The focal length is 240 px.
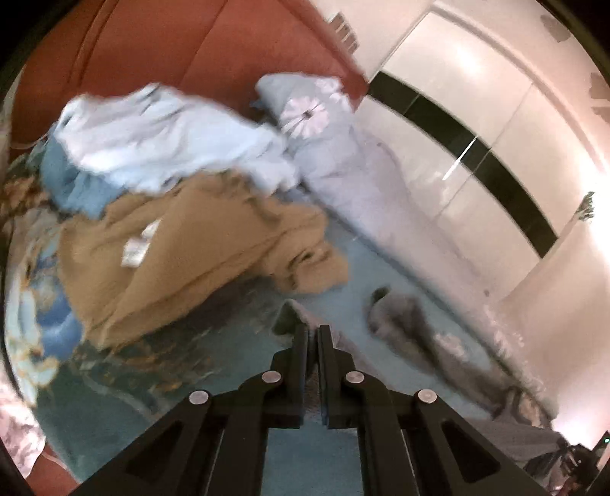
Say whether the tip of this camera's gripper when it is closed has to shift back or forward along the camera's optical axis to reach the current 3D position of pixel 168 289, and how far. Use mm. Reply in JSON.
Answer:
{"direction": "forward", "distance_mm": 24}

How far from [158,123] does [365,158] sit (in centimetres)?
76.0

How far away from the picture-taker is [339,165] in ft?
2.065

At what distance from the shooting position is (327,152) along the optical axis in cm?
58.6

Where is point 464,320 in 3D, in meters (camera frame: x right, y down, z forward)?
(0.450, 0.152, 0.551)

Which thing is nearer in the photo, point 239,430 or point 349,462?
point 239,430

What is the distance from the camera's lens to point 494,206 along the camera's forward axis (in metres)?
1.379

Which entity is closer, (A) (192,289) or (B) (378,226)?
(A) (192,289)

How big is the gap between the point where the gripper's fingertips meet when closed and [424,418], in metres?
0.086

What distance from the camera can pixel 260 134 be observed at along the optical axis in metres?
0.251

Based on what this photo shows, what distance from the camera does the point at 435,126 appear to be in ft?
4.414

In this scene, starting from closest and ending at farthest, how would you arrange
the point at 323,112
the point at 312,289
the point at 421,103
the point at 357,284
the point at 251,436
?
the point at 251,436 < the point at 312,289 < the point at 357,284 < the point at 323,112 < the point at 421,103

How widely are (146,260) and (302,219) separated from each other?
0.668 feet

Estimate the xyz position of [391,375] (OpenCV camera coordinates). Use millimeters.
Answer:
(116, 149, 287)

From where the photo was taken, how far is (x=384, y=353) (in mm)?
315

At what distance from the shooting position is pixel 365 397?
0.064m

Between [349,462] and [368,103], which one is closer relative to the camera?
[349,462]

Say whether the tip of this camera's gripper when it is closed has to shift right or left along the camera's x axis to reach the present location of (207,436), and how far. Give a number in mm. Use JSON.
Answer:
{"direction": "left", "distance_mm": 30}

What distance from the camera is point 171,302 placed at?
0.160 m

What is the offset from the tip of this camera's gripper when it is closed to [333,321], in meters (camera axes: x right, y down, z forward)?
(0.035, 0.038, 0.179)

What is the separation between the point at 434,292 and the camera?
0.565m

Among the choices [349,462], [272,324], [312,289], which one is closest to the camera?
[349,462]

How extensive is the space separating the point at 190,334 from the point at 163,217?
4.20 inches

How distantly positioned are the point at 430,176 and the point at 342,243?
1489 mm

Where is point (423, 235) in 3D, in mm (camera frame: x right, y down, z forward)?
(435, -120, 801)

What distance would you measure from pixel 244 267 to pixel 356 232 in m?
0.415

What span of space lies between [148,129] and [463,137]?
6.389ft
